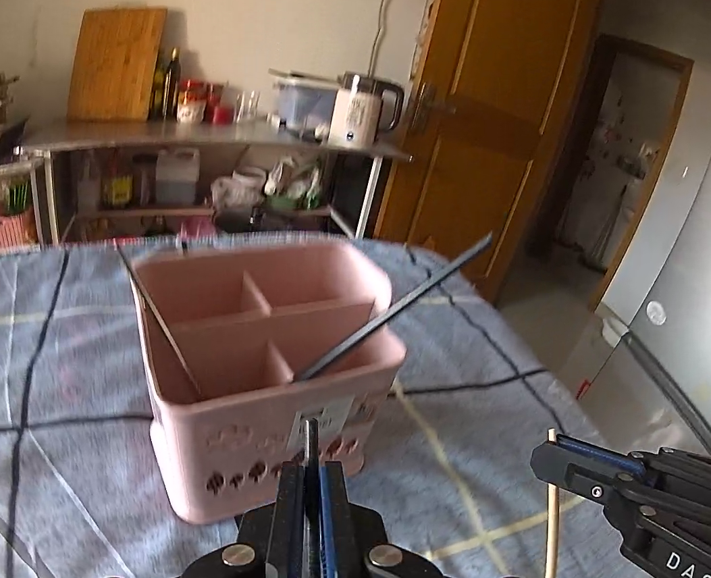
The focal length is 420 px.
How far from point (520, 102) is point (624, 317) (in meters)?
1.748

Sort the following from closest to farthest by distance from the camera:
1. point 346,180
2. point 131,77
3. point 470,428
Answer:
point 470,428, point 131,77, point 346,180

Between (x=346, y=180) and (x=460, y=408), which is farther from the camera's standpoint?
(x=346, y=180)

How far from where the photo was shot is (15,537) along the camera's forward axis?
160 mm

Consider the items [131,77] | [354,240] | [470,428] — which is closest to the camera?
[470,428]

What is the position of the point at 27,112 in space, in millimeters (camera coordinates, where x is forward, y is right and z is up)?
(1072, -1150, 730)

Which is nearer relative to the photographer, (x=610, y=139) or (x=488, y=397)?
(x=488, y=397)

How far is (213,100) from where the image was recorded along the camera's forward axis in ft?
4.418

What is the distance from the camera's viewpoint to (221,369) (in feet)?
0.728

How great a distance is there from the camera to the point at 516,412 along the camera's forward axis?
0.389m

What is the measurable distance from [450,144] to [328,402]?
4.737 ft

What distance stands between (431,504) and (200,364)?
0.643 ft

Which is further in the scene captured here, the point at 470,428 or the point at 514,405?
the point at 514,405

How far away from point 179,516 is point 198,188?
142.8 cm

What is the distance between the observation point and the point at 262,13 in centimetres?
127.8

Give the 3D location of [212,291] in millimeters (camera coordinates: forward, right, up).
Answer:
(247, -88, 0)

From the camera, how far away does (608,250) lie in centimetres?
352.9

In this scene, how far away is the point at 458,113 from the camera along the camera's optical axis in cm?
141.2

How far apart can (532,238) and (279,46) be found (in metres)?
2.467

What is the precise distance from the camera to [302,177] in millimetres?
1567

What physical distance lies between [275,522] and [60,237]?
132.2 cm

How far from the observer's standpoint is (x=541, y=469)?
0.168 m

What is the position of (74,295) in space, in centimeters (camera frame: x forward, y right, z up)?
(38.0, -30.3, 0.6)
